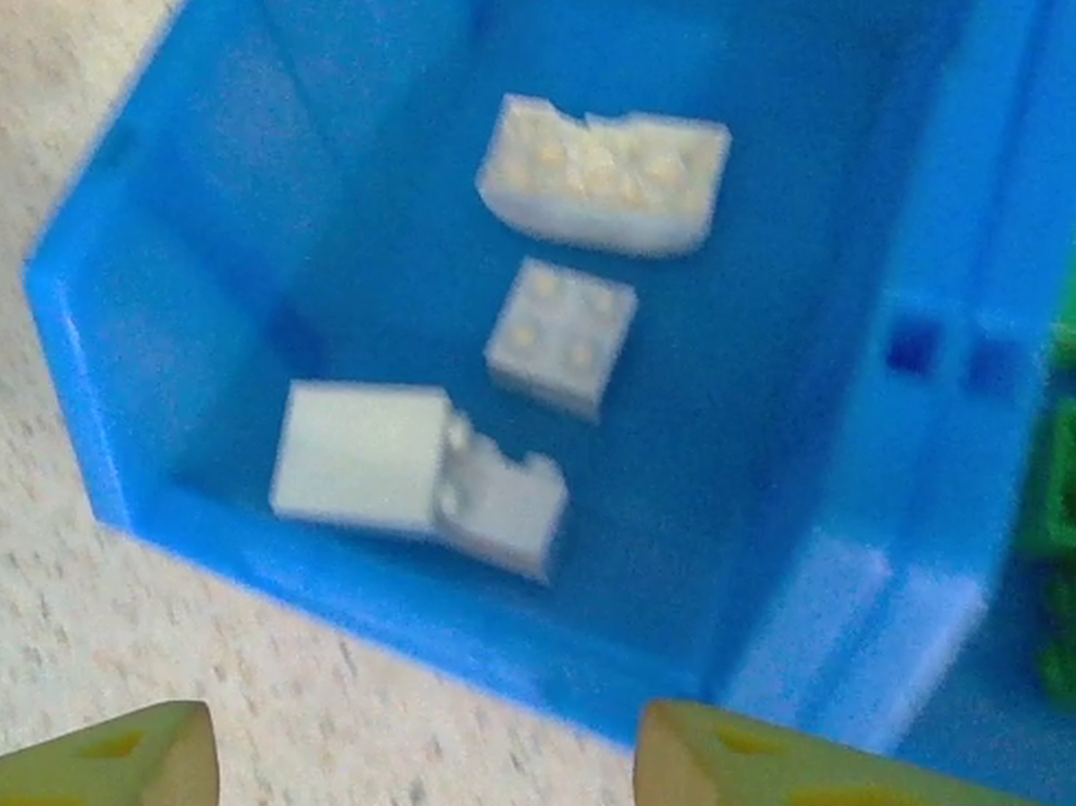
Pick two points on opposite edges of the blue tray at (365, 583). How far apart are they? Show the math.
Physical size ≈ 16.6 cm
Edge pixels: (49, 360), (1046, 360)
Size in the image = 1046 - 49 = 997 px
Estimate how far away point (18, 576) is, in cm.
26.5
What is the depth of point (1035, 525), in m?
0.191
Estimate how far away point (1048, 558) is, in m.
0.195
